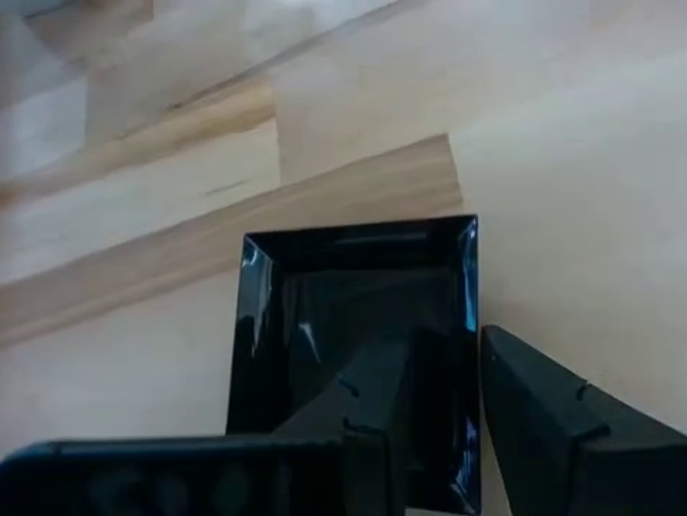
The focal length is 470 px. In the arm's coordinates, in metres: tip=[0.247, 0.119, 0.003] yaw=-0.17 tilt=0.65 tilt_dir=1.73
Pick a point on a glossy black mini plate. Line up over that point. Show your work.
Glossy black mini plate: at (348, 285)
Going straight down, the gripper lands at: (450, 343)
Gap right in the image ≈ -0.027 m
Gap up in the image ≈ 0.016 m
Image right, in the arm's axes = (cos(yaw), sin(yaw)) = (cos(-0.17), sin(-0.17)) = (0.986, -0.169)
Image up, in the arm's axes = (-sin(yaw), cos(yaw)) = (0.169, 0.986)
Move = gap right · image right + gap up · image up = -0.027 · (0.986, -0.169) + 0.016 · (0.169, 0.986) = (-0.024, 0.020) m
New position = tip + move = (0.247, 0.119) + (-0.024, 0.020) = (0.223, 0.139) m
Distance to move = √((-0.024)² + 0.020²) = 0.031 m
Already lined up (within 0.02 m)? 0.031 ≥ 0.02, so no
